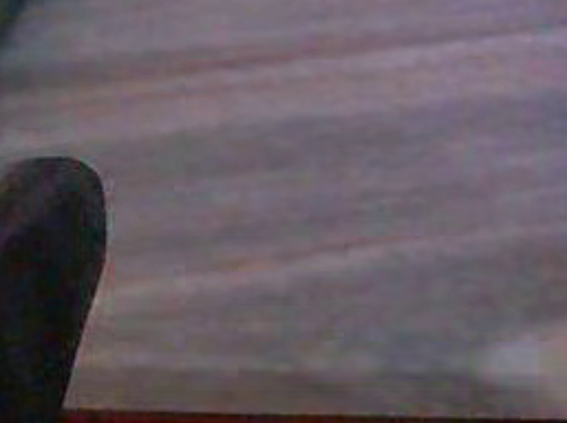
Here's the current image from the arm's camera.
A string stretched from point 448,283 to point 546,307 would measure 16 millimeters.
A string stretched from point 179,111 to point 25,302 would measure 110 millimeters.
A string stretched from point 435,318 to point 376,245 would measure 18 millimeters.
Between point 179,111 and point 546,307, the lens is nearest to point 546,307.
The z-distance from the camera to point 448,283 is 146 millimeters.
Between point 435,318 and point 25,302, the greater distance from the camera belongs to point 435,318.
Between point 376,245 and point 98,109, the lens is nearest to point 376,245.
